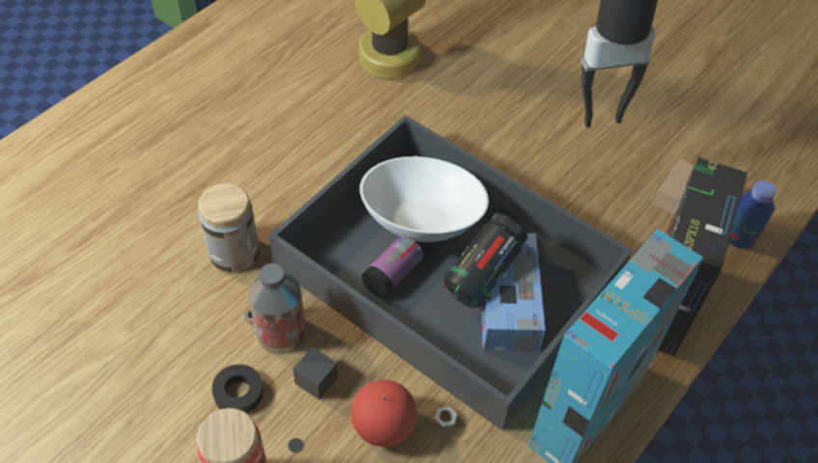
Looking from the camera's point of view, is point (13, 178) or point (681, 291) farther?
point (13, 178)

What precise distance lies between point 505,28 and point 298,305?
73.0 centimetres

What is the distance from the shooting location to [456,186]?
1.32 m

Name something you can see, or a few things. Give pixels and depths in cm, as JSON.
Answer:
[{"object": "bottle", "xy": [394, 265], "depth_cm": 124.7}, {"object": "bowl", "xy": [423, 198], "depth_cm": 133.2}]

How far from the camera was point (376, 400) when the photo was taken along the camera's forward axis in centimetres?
109.2

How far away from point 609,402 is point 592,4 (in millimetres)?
886

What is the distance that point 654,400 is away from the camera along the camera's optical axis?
46.66 inches

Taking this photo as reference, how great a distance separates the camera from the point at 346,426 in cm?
115.1

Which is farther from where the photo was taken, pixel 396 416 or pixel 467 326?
pixel 467 326

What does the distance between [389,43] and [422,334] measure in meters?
0.53

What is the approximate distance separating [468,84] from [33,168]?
712mm

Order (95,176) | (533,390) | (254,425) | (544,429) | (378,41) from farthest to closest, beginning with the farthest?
(378,41)
(95,176)
(533,390)
(544,429)
(254,425)

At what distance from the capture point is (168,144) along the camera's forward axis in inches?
56.38

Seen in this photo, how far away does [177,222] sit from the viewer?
4.394 feet

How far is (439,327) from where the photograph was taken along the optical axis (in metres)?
1.24

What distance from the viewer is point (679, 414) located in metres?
2.04

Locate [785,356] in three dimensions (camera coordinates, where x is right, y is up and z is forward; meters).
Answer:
(0.893, -0.296, 2.139)

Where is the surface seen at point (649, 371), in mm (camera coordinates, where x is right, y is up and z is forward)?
(323, -188, 1211)
